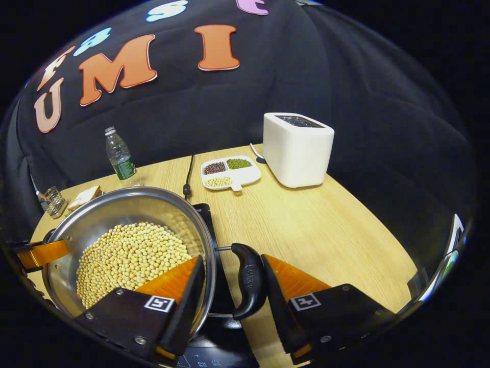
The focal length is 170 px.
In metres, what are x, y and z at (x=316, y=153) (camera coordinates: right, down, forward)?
(0.150, -0.073, 0.313)

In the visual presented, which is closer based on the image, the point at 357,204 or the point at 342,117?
the point at 357,204

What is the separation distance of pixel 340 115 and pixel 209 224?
790 mm

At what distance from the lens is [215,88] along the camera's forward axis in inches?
20.51

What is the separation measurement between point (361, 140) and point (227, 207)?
69.0 centimetres

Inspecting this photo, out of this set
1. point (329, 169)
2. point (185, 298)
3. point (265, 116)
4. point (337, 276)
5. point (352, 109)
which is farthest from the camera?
point (329, 169)

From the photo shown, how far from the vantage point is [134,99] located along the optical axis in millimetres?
428

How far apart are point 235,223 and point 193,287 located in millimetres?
219

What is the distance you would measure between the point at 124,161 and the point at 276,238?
0.427 metres

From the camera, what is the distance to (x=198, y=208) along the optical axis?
0.277 meters

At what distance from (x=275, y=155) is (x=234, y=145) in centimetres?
35.0

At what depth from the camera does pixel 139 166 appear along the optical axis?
0.607m

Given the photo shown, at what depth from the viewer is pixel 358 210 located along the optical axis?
29.6cm

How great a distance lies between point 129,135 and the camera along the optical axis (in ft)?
1.671

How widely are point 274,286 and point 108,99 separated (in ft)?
2.489

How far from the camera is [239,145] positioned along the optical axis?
71.4 centimetres

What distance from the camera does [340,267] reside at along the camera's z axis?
19.6 centimetres

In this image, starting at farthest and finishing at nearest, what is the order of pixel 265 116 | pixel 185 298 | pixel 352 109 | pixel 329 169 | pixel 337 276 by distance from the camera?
pixel 329 169 → pixel 352 109 → pixel 265 116 → pixel 337 276 → pixel 185 298

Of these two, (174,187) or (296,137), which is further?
(174,187)

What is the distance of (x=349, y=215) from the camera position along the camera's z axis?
0.953 feet

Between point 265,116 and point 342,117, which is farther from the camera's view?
point 342,117

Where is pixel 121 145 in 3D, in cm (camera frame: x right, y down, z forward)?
(-32.4, -12.2, 33.2)

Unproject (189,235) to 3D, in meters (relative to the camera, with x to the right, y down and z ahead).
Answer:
(-0.069, 0.073, 0.189)
